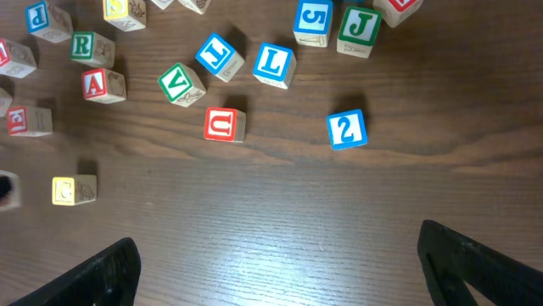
Cutting the photo along a vertical line between the block @ 359,30 and the blue-bordered cube @ 217,55, which half, left or right, would the blue-bordered cube @ 217,55 end up in?
Answer: Left
Suppose the picture is reflected across a vertical line. Would the blue-bordered cube @ 217,55 then sit to the right or left of the block @ 359,30?
Answer: Right
